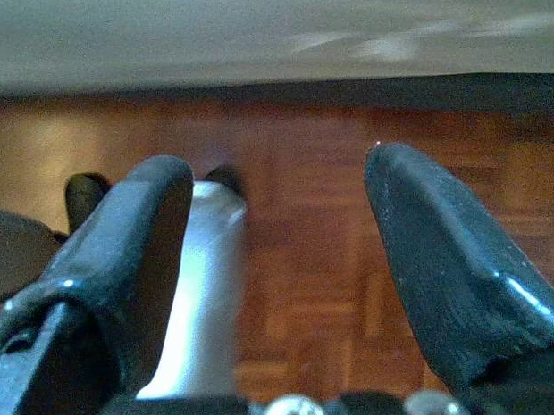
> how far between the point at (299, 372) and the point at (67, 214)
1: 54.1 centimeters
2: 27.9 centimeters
1
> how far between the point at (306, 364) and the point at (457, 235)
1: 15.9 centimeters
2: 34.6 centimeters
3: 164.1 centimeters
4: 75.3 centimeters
4
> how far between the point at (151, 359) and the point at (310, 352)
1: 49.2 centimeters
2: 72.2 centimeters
2
